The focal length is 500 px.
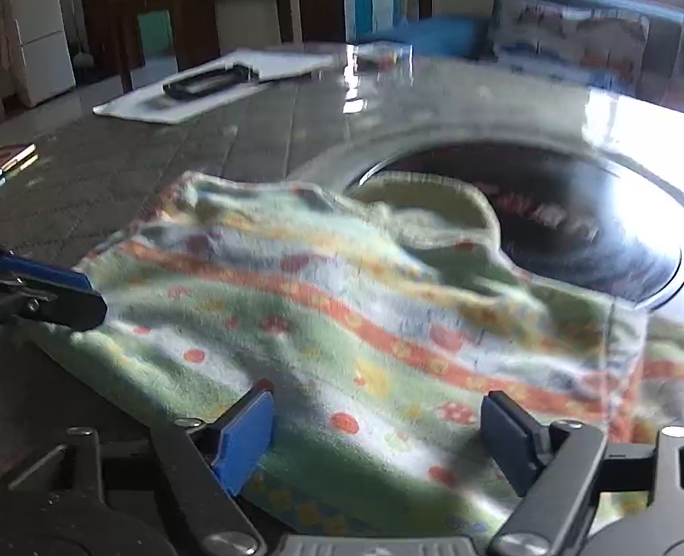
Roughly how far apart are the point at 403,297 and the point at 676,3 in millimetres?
2170

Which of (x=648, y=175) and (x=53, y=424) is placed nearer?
(x=53, y=424)

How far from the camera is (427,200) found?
29.3cm

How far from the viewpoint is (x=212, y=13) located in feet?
9.319

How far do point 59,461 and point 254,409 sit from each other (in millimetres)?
53

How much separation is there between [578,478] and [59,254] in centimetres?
33.6

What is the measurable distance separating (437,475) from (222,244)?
160 mm

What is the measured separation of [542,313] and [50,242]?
0.328m

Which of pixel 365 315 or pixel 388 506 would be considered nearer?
pixel 388 506

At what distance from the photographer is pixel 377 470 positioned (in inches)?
5.57

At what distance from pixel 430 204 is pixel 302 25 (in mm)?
2752

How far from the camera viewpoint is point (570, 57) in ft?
4.962

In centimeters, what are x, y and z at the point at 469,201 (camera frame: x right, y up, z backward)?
(7.5, 4.5, -28.4)

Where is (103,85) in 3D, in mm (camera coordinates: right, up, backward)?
(-2129, 1685, -3795)

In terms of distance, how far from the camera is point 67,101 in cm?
355.9

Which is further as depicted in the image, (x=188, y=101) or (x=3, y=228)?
(x=188, y=101)

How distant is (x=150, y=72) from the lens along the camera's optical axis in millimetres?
3729

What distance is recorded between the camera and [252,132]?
449mm

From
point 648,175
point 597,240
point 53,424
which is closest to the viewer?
point 53,424

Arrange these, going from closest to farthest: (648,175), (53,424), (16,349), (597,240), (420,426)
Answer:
1. (420,426)
2. (53,424)
3. (16,349)
4. (597,240)
5. (648,175)

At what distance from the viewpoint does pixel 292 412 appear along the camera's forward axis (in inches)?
6.35

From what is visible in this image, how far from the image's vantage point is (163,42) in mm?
3982

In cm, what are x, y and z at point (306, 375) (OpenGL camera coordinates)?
(-1.3, -3.5, -17.4)
